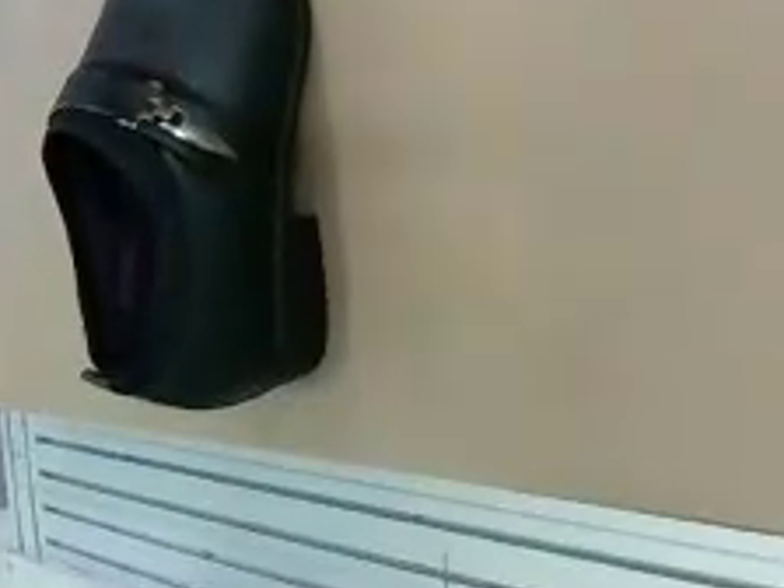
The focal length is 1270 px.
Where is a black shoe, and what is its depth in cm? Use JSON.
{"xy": [166, 148], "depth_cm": 49.7}
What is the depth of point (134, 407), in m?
0.682
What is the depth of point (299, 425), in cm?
58.0
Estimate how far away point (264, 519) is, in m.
0.848
